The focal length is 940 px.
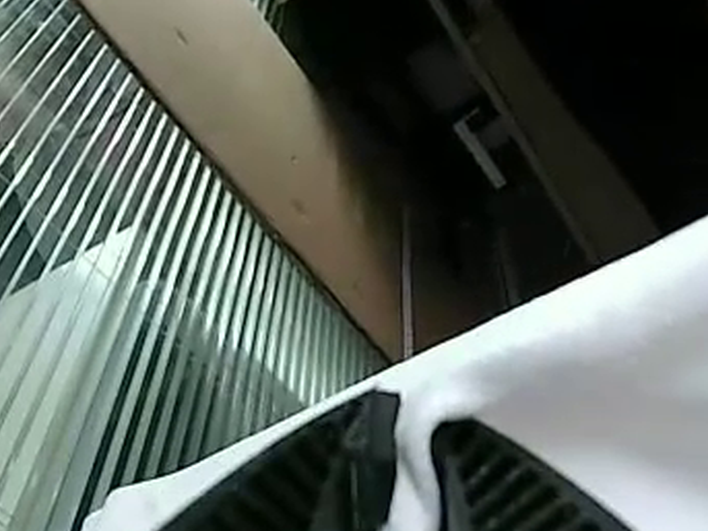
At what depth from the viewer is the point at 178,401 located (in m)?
0.930

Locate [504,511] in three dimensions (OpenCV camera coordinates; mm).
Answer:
(17, 28, 105)

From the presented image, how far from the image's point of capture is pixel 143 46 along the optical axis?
110.0cm

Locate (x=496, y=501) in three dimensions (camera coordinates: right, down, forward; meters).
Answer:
(0.016, 0.027, 0.108)

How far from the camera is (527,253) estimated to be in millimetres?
1614

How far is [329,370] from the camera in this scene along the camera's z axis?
120.6 centimetres

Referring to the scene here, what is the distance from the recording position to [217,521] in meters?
0.101

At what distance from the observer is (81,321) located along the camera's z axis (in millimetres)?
874

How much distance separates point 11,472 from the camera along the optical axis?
0.749 metres

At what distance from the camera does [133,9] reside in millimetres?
1112

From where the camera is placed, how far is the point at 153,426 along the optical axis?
888 mm

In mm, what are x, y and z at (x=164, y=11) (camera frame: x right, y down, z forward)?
(-232, -312, 1175)
